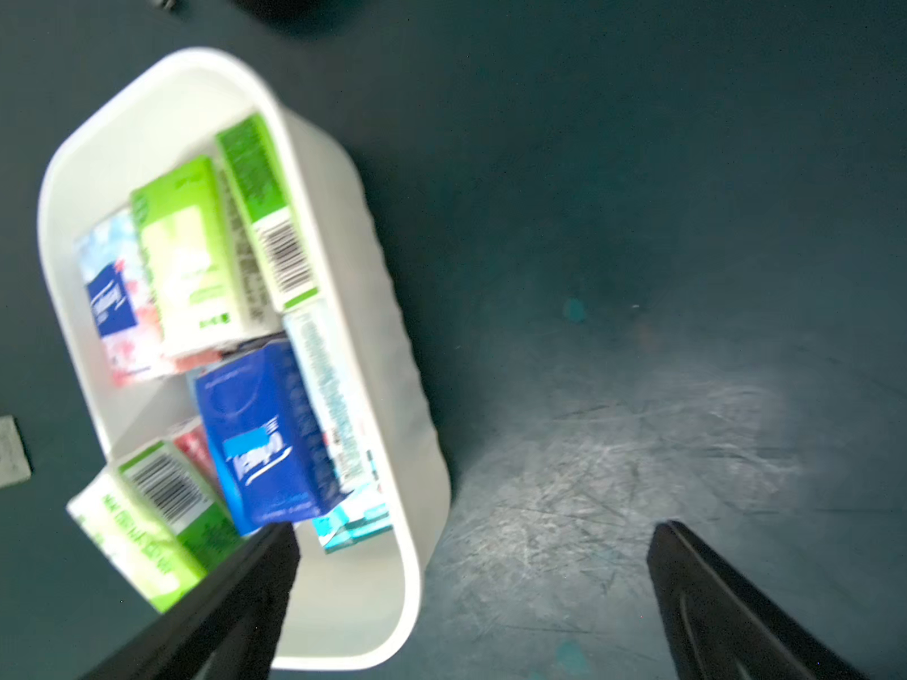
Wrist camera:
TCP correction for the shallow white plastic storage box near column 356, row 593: Left: 2 inches, then down: 4 inches.
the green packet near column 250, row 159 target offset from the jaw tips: Left: 4 inches, then up: 3 inches, then forward: 4 inches.
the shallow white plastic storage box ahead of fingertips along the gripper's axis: 2 inches.
